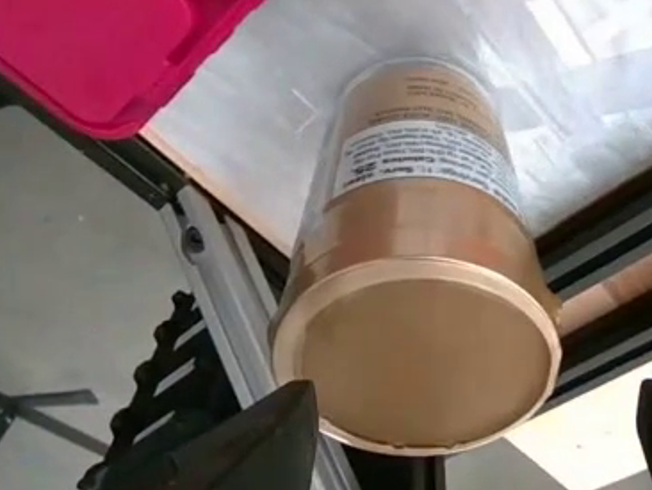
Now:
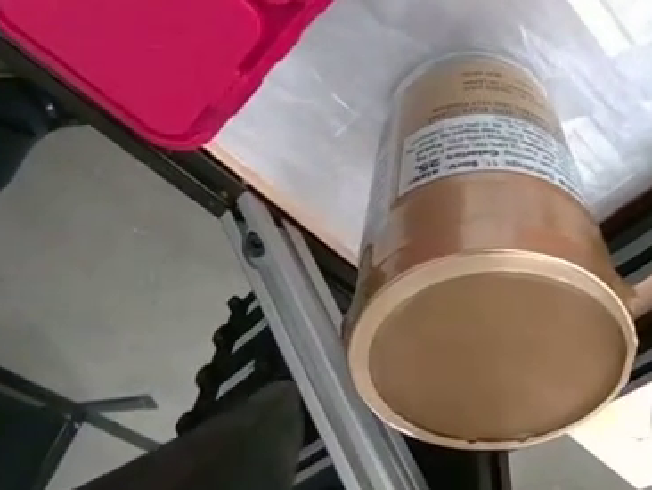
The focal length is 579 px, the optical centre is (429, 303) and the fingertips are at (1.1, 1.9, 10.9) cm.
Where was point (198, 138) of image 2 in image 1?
[126, 127]
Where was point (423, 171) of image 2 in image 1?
[358, 174]
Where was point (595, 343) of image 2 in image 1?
[521, 352]
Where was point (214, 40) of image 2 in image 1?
[140, 30]
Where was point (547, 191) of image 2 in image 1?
[481, 201]
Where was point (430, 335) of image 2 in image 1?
[359, 339]
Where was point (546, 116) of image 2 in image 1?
[487, 126]
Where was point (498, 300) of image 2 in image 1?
[426, 306]
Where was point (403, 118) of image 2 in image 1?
[345, 119]
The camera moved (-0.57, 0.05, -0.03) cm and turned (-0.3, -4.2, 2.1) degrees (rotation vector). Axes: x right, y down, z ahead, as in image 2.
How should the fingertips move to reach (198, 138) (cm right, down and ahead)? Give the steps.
Match in image 1: (126, 127)
Lens distortion: small
Corrected for the turn = (126, 127) rotated by (0.3, 4.2, -2.1) degrees = (172, 140)
Parallax in x = 172 − 198 = -26 px
Pixels from centre = 172 − 429 = -257 px
Depth = (focal length × move right − pixels from centre × move ahead) / parallax = (579 × (-0.57) − (-257) × (-0.03)) / (-26) = (-330.03 − 7.71) / (-26) = -337.74 / (-26) = 13.0 cm
Right of the camera = (x − centre x) × depth / focal length = (198 − 429) × 13.0 / 579 = -5.2 cm
Down from the camera = (y − centre y) × depth / focal length = (138 − 303) × 13.0 / 579 = -3.7 cm
Offset = (right, down, depth) − fingertips = (-5.2, -3.7, 13.0) − (1.1, 1.9, 10.9) = (-6.3, -5.6, 2.1) cm
Between the fingers? no
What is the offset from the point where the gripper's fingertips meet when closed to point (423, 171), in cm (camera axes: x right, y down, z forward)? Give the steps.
Match in image 1: (358, 174)
Lens distortion: small
Corrected for the turn = (358, 174) rotated by (0.3, 4.2, -2.1) degrees = (396, 174)
Parallax in x = 396 − 423 = -27 px
Pixels from centre = 396 − 429 = -33 px
Depth = (focal length × move right − pixels from centre × move ahead) / parallax = (579 × (-0.57) − (-33) × (-0.03)) / (-27) = (-330.03 − 0.99) / (-27) = -331.02 / (-27) = 12.3 cm
Right of the camera = (x − centre x) × depth / focal length = (423 − 429) × 12.3 / 579 = -0.1 cm
Down from the camera = (y − centre y) × depth / focal length = (171 − 303) × 12.3 / 579 = -2.8 cm
Offset = (right, down, depth) − fingertips = (-0.1, -2.8, 12.3) − (1.1, 1.9, 10.9) = (-1.2, -4.7, 1.4) cm
Between the fingers? no
